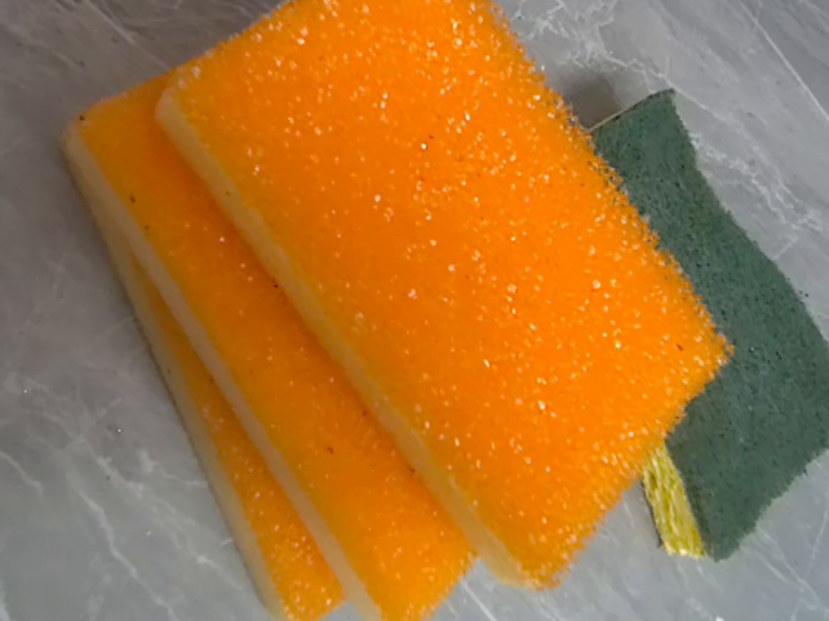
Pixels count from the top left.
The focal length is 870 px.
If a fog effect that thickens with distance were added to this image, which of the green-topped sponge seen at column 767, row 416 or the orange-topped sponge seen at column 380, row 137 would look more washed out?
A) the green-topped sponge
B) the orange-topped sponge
A) the green-topped sponge
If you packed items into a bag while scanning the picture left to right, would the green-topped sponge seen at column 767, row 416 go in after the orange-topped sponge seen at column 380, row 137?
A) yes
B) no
A) yes
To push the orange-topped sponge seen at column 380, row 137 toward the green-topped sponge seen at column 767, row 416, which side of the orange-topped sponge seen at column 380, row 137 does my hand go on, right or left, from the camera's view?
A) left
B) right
A) left
